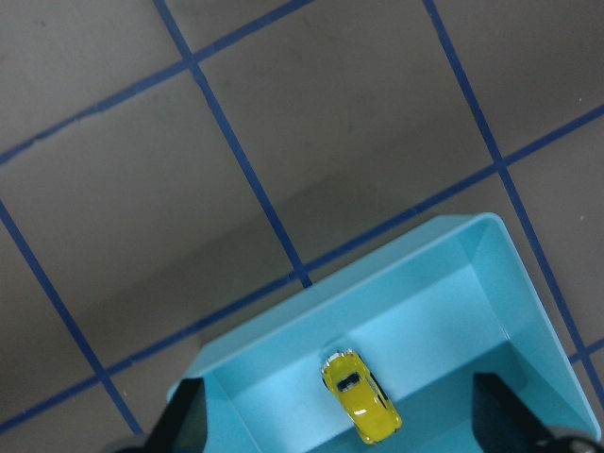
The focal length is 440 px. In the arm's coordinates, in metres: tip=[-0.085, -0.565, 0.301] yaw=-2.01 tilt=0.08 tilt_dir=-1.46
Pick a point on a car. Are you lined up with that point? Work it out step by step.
Car: at (349, 379)
Spot straight below the gripper: (296, 262)
Offset right in the picture ≈ 0.050 m
Offset up in the picture ≈ -0.119 m
Picture right, in the arm's axes = (cos(yaw), sin(yaw)) = (cos(-2.01), sin(-2.01)) = (-0.425, -0.905)
Picture up, in the arm's axes = (-sin(yaw), cos(yaw)) = (0.905, -0.425)
Move = offset right * picture right + offset up * picture up = 0.050 * (-0.425, -0.905) + (-0.119) * (0.905, -0.425) = (-0.129, 0.005) m
Target = tip + move = (-0.085, -0.565) + (-0.129, 0.005) = (-0.214, -0.560) m
Distance to move = sqrt((-0.129)^2 + 0.005^2) = 0.129 m
Lined up (within 0.02 m)? 0.129 >= 0.02, so no
